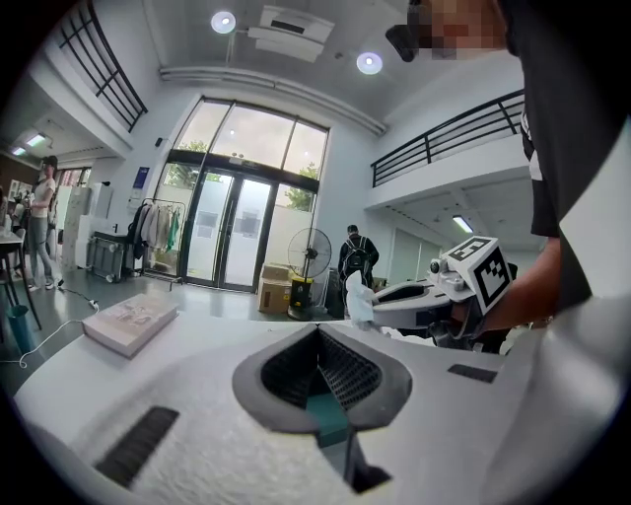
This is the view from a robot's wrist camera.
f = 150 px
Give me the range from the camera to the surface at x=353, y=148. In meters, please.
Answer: ~3.53 meters
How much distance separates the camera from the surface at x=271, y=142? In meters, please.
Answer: ~3.06 meters
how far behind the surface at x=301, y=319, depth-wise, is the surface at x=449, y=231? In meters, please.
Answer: ~1.96 meters
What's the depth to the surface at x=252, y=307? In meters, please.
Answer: ~2.38 meters
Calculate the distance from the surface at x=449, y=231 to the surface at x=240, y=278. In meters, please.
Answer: ~6.66 meters
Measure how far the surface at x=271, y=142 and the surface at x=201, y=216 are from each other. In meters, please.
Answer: ~2.36 meters
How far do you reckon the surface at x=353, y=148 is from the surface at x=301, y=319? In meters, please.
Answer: ~4.30 meters
